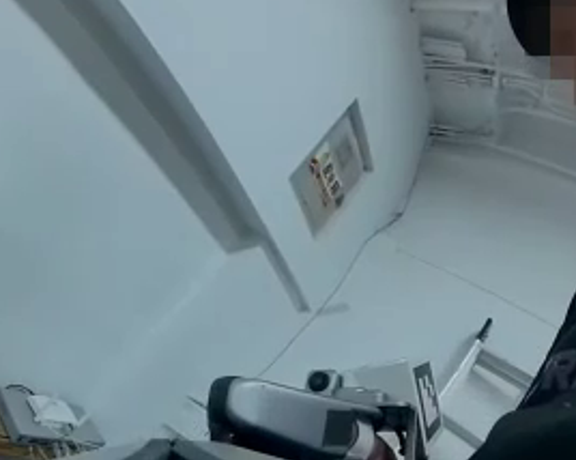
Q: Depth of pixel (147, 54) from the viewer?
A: Roughly 32.0 in.
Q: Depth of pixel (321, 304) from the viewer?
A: Roughly 74.8 in.
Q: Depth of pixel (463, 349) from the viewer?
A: Roughly 63.7 in.
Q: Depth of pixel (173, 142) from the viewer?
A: Roughly 40.8 in.
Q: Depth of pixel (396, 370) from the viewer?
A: Roughly 8.6 in.
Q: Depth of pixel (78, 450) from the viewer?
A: Roughly 30.2 in.
